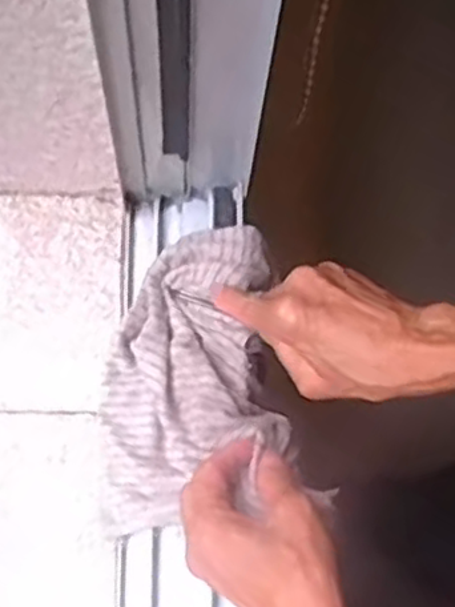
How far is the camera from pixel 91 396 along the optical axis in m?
0.562

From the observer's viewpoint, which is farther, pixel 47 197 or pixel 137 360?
pixel 47 197

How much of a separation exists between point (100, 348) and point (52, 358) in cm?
3.4

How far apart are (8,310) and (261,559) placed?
26.7 centimetres

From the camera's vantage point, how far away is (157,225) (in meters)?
0.580

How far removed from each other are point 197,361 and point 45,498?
0.138 metres

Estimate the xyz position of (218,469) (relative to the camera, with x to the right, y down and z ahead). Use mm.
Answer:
(-5, 91, 457)

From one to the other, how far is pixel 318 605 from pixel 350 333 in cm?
14.2

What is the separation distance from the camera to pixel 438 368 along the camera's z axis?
43.7cm

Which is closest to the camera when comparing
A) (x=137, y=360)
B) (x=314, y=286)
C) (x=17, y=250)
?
(x=314, y=286)

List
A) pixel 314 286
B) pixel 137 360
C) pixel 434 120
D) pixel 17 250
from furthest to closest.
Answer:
pixel 434 120 → pixel 17 250 → pixel 137 360 → pixel 314 286

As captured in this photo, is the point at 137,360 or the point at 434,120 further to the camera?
the point at 434,120

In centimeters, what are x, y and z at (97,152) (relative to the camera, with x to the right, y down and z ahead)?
(-8.3, -9.5, 53.9)

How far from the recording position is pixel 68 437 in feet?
1.818

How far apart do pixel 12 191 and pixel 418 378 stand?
318mm

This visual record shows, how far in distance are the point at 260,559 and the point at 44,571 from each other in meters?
0.190

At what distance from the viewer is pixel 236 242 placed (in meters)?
0.541

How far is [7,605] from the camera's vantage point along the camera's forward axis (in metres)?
0.527

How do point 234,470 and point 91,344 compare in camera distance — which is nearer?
point 234,470

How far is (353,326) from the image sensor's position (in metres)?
0.452

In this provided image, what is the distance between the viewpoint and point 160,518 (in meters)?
0.511

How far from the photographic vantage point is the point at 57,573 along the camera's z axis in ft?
1.746

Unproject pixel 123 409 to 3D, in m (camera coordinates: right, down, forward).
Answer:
(-0.067, 0.068, 0.536)
